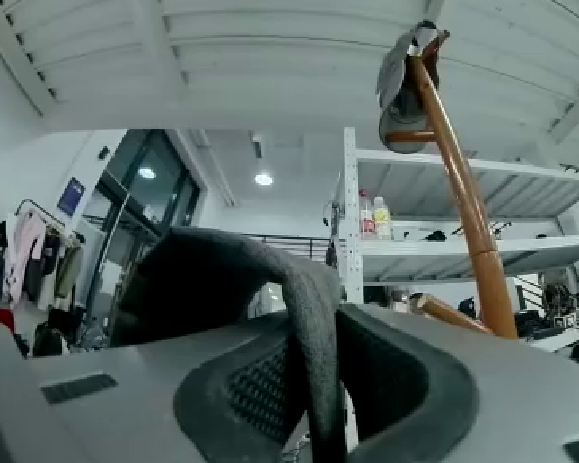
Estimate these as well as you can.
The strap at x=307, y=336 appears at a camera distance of 0.09 metres.
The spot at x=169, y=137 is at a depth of 4.99 metres.
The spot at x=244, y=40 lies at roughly 1.40 metres from the camera.
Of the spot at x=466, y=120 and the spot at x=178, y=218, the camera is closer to the spot at x=466, y=120.
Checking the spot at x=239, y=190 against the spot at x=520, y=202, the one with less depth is the spot at x=520, y=202.
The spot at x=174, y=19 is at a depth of 1.27 metres.
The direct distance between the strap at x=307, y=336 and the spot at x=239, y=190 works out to 6.86 metres.
